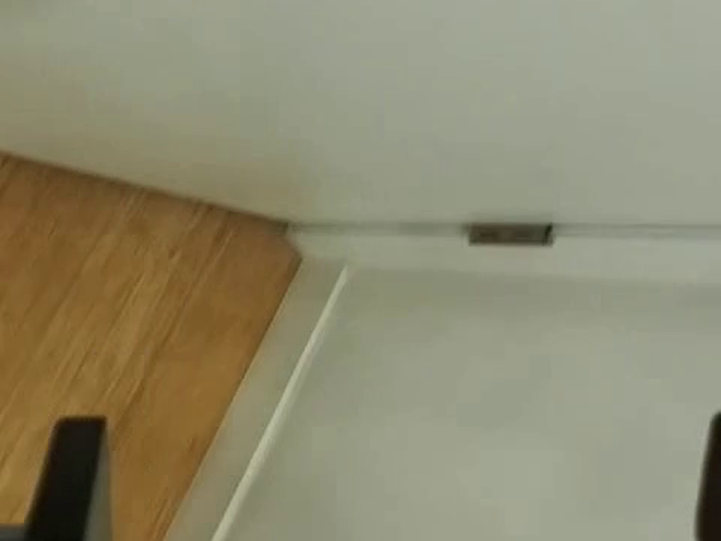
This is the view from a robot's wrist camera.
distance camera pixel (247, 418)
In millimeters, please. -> around 1305 millimeters
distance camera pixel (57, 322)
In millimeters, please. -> around 1170 millimeters
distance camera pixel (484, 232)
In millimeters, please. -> around 1141 millimeters
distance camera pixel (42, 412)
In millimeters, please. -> around 1159 millimeters
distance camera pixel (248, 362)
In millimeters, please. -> around 1356 millimeters
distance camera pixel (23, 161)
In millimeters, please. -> around 1140 millimeters
